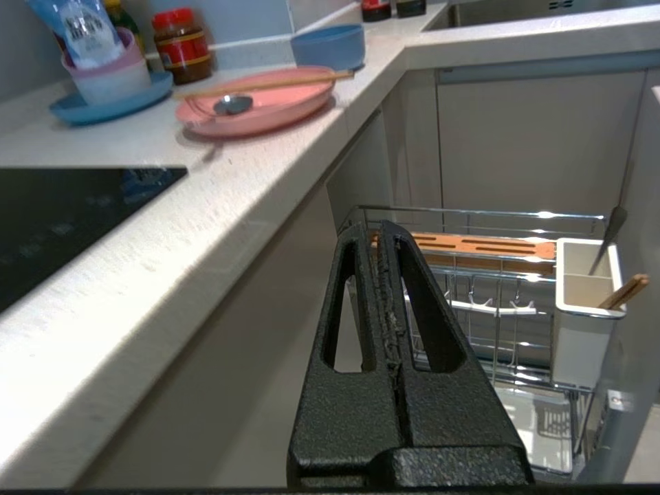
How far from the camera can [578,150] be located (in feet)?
2.484

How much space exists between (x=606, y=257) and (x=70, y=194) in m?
0.666

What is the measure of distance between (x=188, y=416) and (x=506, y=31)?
71.1 cm

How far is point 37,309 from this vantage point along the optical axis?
0.936 ft

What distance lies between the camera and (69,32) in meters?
0.629

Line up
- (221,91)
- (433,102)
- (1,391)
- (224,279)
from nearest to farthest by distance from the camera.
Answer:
(1,391) → (224,279) → (221,91) → (433,102)

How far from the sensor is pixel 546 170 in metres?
0.795

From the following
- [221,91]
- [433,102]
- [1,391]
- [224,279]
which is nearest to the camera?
[1,391]

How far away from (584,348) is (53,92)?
94.1 cm

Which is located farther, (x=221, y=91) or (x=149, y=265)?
(x=221, y=91)

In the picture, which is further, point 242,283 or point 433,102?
point 433,102

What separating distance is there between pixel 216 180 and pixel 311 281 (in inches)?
6.77

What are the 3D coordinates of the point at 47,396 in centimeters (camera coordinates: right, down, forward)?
(-14.1, 7.5, 22.3)

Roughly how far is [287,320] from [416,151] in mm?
515

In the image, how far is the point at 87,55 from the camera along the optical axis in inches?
25.22

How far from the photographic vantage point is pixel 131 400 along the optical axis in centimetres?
25.6

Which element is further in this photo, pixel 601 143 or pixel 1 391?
pixel 601 143

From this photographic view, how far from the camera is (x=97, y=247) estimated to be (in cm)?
34.0

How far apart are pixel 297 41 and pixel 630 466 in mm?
1031

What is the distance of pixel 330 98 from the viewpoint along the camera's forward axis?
555 mm

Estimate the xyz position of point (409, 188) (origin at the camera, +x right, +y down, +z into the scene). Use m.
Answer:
(0.157, -0.118, 0.896)

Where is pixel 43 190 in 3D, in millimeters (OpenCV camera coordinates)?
(-283, -56, 444)

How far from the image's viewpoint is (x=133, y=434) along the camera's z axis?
0.919 ft
